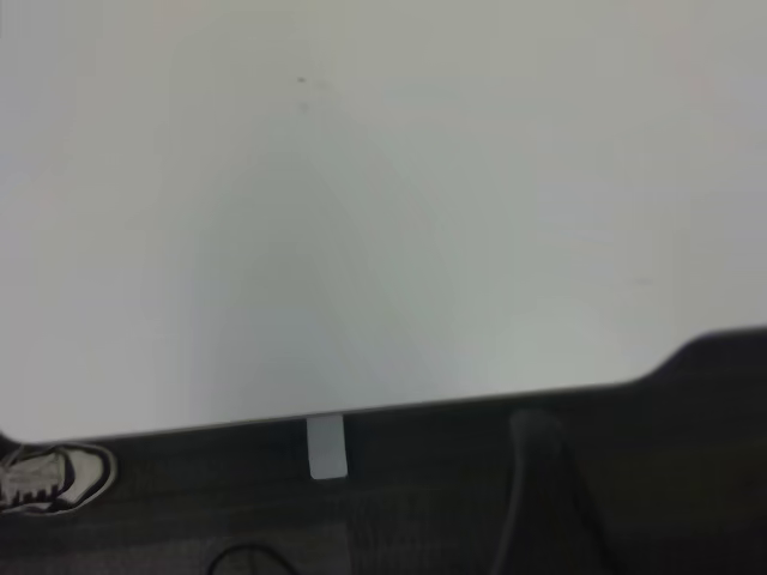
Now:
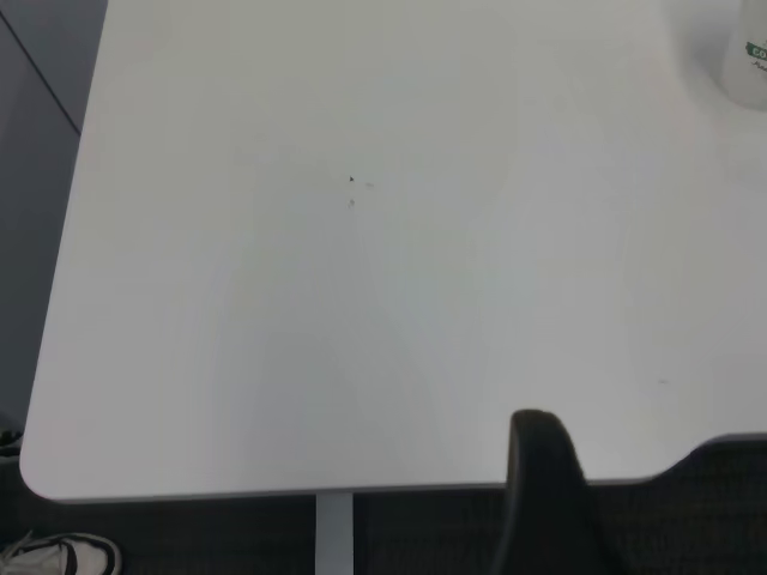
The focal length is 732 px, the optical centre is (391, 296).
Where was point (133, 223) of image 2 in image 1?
[63, 149]
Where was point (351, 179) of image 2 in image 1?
[300, 79]
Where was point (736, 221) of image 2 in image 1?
[712, 100]
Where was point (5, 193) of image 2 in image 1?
out of view
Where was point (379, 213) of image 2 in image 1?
[331, 120]
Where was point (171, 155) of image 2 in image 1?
[95, 67]
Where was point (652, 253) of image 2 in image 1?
[624, 143]
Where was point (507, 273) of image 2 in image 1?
[473, 177]
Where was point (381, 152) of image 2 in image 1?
[328, 49]
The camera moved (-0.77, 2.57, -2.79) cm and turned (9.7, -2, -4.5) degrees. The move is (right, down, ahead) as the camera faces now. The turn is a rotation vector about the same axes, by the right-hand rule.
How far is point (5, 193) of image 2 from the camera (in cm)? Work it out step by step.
Match in image 1: out of view, so can't triangulate
Estimated depth ≈ 98.6 cm
